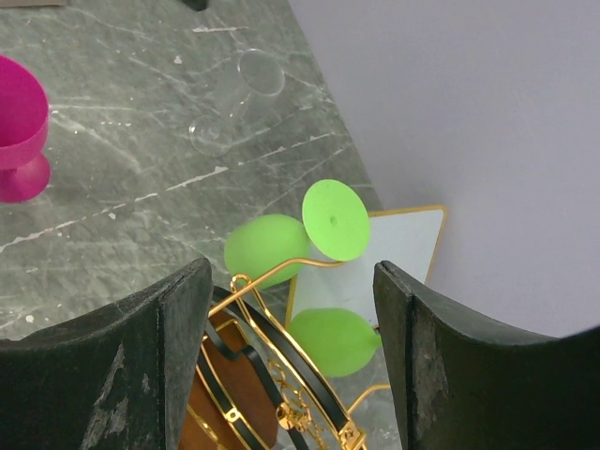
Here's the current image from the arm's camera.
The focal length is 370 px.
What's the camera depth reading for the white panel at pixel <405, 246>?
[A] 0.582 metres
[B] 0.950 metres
[A]
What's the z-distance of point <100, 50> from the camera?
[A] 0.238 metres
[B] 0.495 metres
[B]
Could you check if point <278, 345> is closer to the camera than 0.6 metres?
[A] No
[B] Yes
[B]
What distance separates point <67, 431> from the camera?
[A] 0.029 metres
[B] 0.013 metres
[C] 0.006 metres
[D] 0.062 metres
[D]
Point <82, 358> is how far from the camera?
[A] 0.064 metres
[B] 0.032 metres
[A]
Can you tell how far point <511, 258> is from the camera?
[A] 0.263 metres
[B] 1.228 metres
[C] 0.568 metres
[C]
